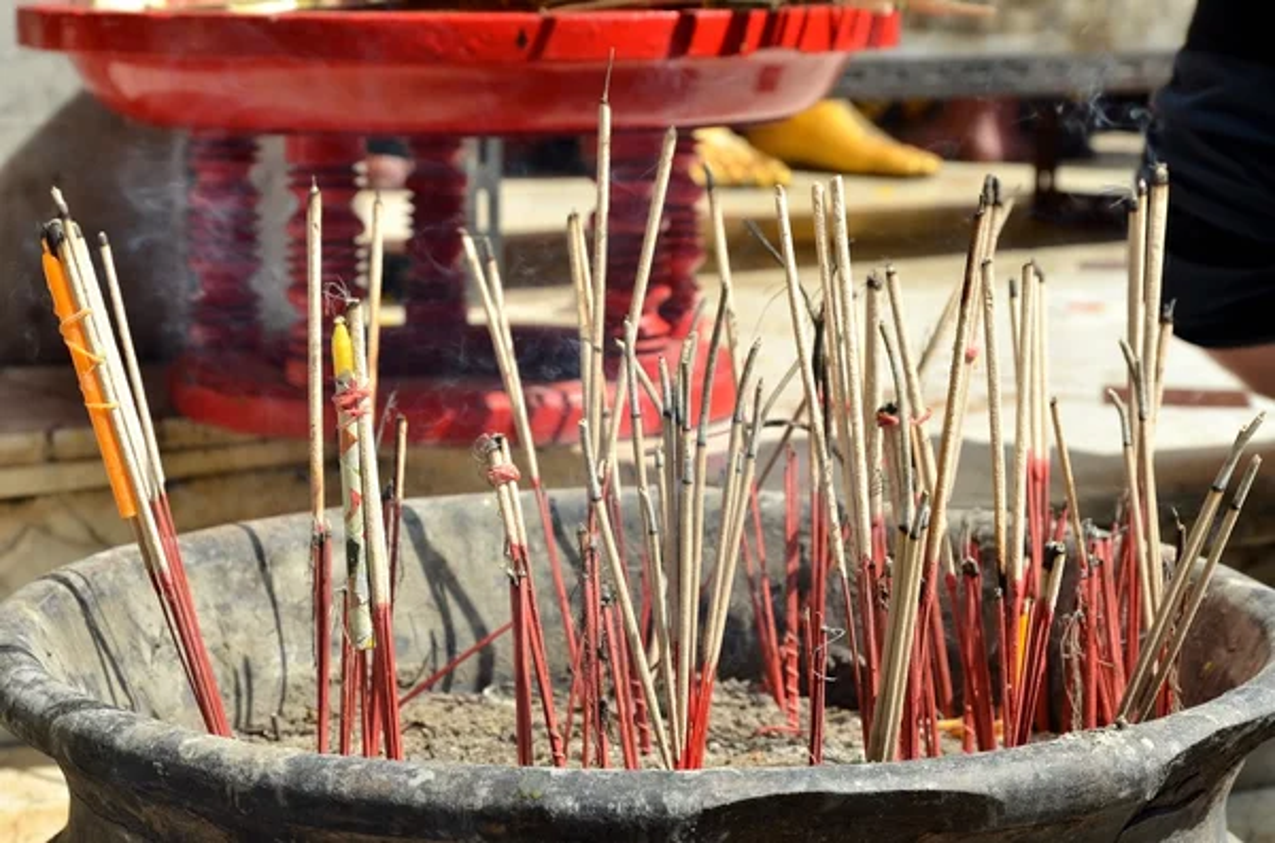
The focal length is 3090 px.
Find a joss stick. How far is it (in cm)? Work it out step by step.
Position in the image: (814, 434)
Endpoints: (780, 187), (819, 752)
Span in pixels = √((819 - 780)² + (752 - 187)²) = 566 px
True span ≈ 25.7 cm
Distance = focal length × true span / span in pixels = 3090 × 25.7 / 566 = 140.3 cm
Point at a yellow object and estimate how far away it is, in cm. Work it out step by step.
Position in the image: (90, 383)
Endpoints: (45, 245), (132, 517)
Span in pixels = √((132 - 45)² + (517 - 245)²) = 286 px
True span ≈ 11.9 cm
Distance = focal length × true span / span in pixels = 3090 × 11.9 / 286 = 128.6 cm
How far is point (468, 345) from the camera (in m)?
2.08
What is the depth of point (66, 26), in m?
1.90
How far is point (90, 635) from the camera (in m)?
1.37
